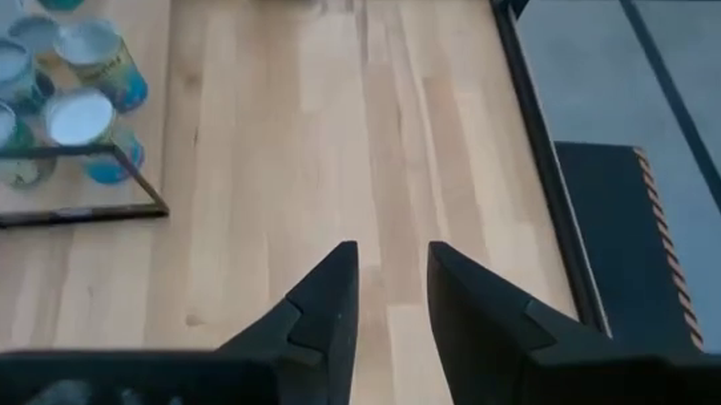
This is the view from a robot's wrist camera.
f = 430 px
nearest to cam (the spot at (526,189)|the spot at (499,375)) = The spot at (499,375).
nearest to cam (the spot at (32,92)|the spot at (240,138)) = The spot at (32,92).
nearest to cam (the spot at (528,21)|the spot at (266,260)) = The spot at (266,260).
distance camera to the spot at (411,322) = 0.528 m.
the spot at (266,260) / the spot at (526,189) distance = 0.372 m.
